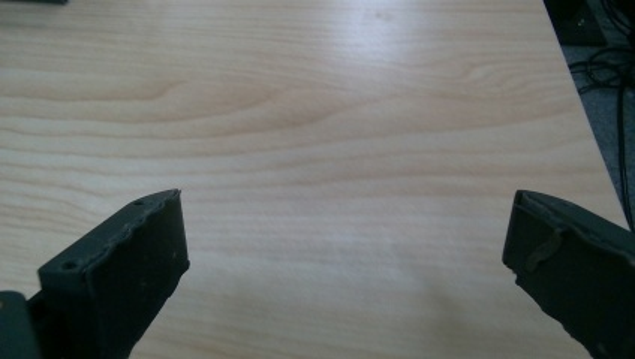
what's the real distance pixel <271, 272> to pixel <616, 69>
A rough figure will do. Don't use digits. One thousand five hundred sixty-two millimetres
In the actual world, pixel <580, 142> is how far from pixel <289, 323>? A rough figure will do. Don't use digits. One hundred forty-eight millimetres
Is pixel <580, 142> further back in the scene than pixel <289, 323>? Yes
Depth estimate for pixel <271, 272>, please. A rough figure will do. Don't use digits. One hundred twenty millimetres
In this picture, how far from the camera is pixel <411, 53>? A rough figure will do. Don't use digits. One hundred seventy-five millimetres
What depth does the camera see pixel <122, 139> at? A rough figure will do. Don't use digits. One hundred fifty millimetres
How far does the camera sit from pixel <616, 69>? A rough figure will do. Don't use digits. One thousand one hundred fifty-eight millimetres
